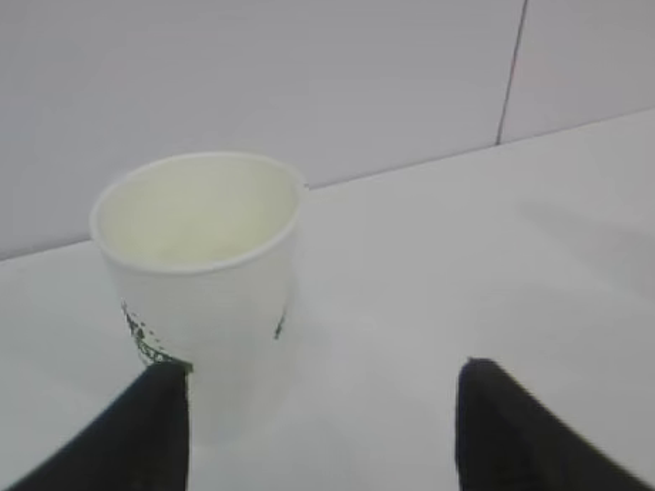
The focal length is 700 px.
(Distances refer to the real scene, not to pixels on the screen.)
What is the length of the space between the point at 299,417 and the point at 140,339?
0.310ft

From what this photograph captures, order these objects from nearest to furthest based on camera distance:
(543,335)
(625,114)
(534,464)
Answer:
(534,464) < (543,335) < (625,114)

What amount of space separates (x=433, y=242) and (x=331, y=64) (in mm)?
139

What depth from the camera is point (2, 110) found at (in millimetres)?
392

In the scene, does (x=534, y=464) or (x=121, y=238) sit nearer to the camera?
(x=534, y=464)

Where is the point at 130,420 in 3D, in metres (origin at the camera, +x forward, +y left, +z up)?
(0.095, 0.027, -0.024)

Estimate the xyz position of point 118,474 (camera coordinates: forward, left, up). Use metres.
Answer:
(0.085, 0.025, -0.028)

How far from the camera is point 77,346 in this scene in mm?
380

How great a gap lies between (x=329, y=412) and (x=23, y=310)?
189 millimetres

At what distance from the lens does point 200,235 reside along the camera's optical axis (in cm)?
33.5

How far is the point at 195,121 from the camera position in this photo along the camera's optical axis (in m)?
0.451

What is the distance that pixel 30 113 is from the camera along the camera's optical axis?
15.73 inches

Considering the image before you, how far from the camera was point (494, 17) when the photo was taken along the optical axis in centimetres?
51.5

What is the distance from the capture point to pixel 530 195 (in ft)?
1.721

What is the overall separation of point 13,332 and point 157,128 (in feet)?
0.488

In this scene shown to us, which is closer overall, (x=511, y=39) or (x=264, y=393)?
(x=264, y=393)

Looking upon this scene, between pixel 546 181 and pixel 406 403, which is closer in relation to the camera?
pixel 406 403

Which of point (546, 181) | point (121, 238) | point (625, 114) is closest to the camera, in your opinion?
point (121, 238)

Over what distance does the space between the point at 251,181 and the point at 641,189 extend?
34.7 cm

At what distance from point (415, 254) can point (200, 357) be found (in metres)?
0.209

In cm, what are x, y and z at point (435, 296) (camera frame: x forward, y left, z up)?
(42.4, -6.5, -3.1)

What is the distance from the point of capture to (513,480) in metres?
0.093

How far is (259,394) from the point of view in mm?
324
